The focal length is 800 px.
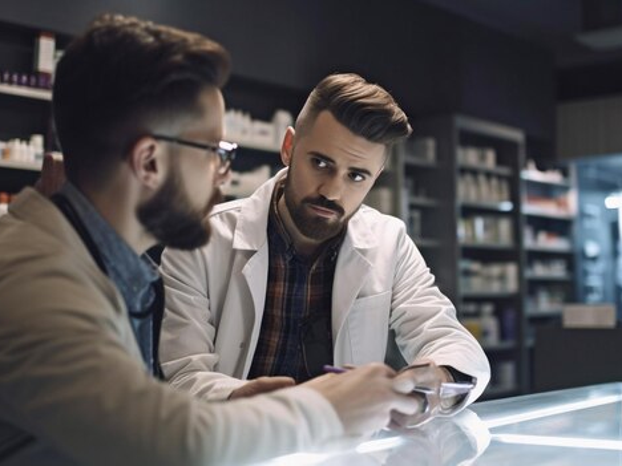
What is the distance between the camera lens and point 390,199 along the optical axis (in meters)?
6.05

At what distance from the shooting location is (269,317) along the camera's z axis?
6.64ft

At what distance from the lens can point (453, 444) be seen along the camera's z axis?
1.38 metres

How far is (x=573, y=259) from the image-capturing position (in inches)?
331

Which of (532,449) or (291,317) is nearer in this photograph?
(532,449)

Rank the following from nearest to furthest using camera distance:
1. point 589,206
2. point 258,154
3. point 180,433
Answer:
point 180,433 → point 258,154 → point 589,206

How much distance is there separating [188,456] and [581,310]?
424 centimetres

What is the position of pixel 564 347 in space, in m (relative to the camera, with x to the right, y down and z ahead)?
(1.46, 0.66, 4.62)

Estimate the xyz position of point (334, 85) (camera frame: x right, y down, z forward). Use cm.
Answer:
(6, -37, 200)

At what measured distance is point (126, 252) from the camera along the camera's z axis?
3.71 ft

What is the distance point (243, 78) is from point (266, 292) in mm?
3455

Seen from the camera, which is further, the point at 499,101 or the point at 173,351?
the point at 499,101

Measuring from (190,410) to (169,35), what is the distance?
0.52m

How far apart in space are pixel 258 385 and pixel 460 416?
20.5 inches

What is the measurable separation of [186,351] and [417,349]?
60 centimetres

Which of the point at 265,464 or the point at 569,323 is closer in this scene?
the point at 265,464

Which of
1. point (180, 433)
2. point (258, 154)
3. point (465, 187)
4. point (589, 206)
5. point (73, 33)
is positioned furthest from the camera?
point (589, 206)

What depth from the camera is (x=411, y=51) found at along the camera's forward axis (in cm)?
646

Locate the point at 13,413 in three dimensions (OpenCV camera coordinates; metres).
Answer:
(-0.34, 0.20, 0.91)

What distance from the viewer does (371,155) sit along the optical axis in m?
1.99

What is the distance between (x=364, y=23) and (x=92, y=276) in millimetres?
5414

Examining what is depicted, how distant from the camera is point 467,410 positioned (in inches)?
70.6

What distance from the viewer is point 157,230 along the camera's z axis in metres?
1.15
